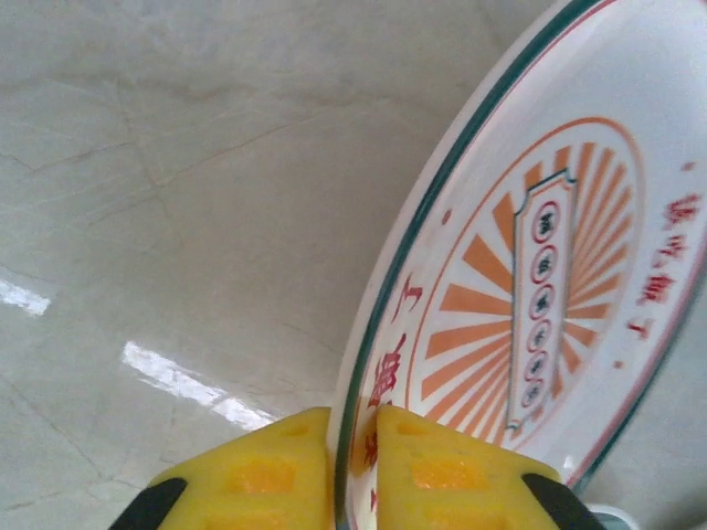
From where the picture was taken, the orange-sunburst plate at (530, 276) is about 12.2 centimetres away.
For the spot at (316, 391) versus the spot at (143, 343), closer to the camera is the spot at (143, 343).
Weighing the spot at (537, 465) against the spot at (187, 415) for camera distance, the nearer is the spot at (537, 465).
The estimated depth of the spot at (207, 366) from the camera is 11.5 centimetres.
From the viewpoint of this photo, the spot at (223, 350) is 11.5 centimetres away.
